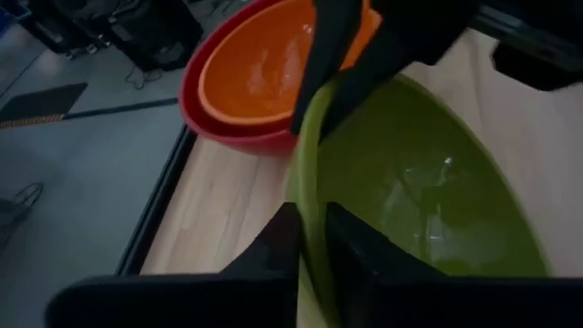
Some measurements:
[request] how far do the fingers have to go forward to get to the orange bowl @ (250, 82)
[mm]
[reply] 304 millimetres forward.
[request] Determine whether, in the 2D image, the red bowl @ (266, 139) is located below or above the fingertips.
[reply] The red bowl @ (266, 139) appears above the fingertips in the 2D image.
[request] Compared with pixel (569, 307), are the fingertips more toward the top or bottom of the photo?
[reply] The fingertips are closer to the top edge than pixel (569, 307).
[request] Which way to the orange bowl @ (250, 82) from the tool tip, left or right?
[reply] I'd say left.
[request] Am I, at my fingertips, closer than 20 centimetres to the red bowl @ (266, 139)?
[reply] Yes.
